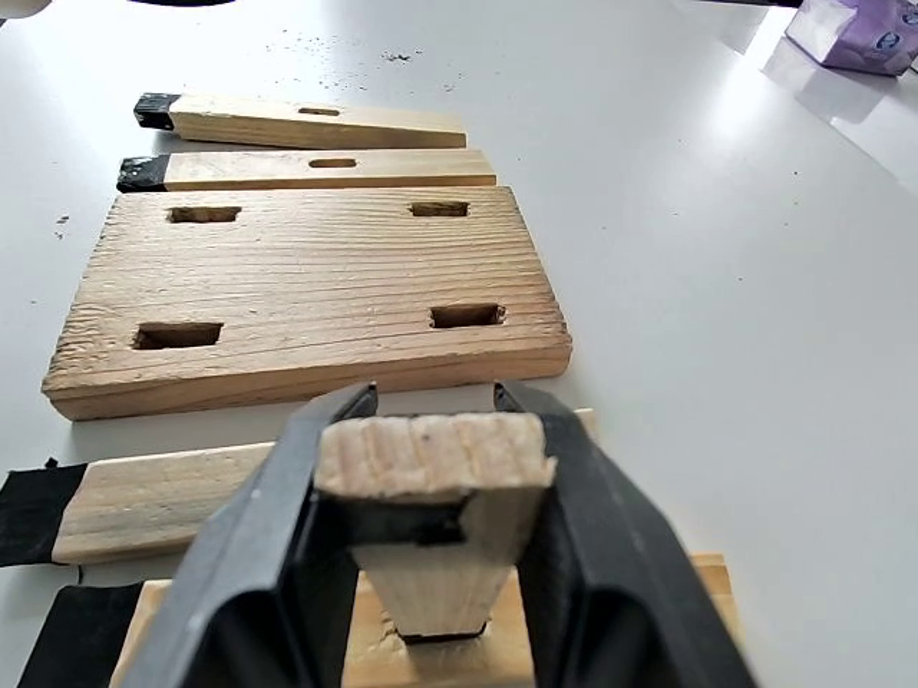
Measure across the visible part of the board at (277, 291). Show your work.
Real size ~ 22.7 cm
Endpoints: (71, 309), (543, 270)
Apparent size = sqrt((543 - 71)**2 + (309 - 270)**2) = 474 px
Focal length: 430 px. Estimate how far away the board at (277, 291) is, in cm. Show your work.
Depth = focal length * real size / apparent size = 430 * 22.7 / 474 = 20.6 cm
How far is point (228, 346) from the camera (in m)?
0.192
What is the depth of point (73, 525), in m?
0.148
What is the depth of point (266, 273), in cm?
22.1
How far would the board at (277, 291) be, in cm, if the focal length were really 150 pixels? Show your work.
Depth = focal length * real size / apparent size = 150 * 22.7 / 474 = 7.2 cm
